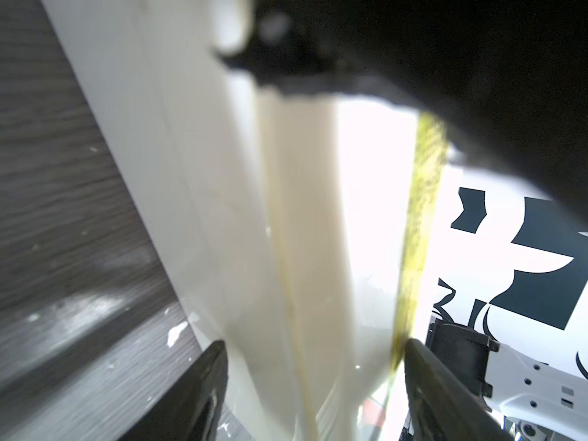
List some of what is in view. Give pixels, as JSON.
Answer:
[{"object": "dispenser", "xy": [302, 229]}]

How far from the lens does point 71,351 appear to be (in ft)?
0.282

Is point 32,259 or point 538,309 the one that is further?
point 538,309

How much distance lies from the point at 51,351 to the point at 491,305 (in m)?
0.756

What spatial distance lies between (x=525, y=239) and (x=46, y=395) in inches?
27.17

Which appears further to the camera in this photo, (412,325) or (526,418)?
(526,418)

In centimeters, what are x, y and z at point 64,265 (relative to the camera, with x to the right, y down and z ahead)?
(-6.9, 1.2, 7.9)

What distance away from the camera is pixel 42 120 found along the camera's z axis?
6.8 centimetres

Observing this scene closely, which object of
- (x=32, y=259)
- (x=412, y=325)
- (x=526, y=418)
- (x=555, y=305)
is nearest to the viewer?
(x=32, y=259)

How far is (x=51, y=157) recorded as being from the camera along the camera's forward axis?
71 mm

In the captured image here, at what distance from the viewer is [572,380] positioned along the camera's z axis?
0.252 meters

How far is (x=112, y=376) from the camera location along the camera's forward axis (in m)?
0.097

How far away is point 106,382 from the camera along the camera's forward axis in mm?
96

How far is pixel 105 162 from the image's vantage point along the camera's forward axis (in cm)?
8.0

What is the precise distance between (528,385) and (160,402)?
1.195 ft

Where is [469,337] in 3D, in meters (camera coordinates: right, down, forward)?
(0.218, 0.135, 0.296)

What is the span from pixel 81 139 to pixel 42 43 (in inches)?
0.86

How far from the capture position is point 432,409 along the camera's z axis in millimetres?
71
